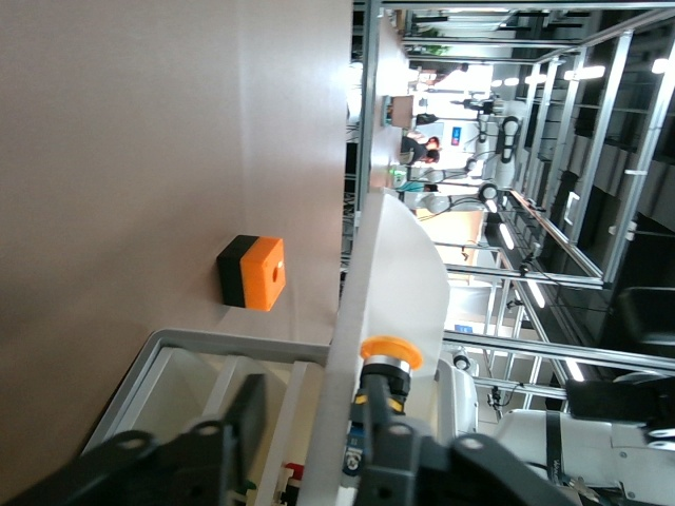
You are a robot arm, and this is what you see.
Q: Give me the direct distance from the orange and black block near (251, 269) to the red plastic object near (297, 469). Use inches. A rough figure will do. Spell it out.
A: Ten inches.
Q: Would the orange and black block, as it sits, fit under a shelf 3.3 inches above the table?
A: Yes.
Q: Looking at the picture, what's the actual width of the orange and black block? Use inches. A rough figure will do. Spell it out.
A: Four inches.
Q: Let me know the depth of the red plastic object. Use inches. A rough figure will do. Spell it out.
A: Fourteen inches.
